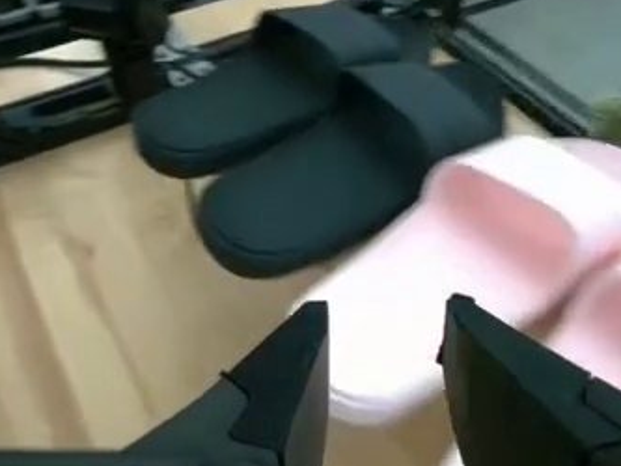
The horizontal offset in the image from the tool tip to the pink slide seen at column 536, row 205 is 9.6 centimeters to the right.
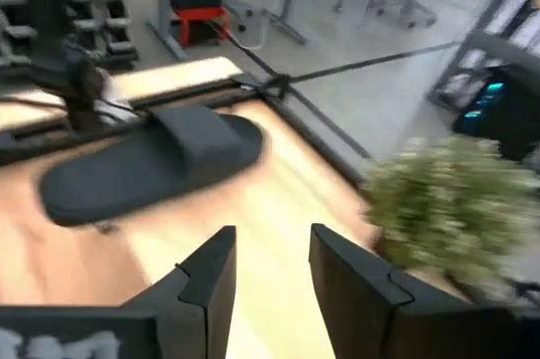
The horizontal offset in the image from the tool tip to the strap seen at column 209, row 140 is 4.1 centimeters to the left.
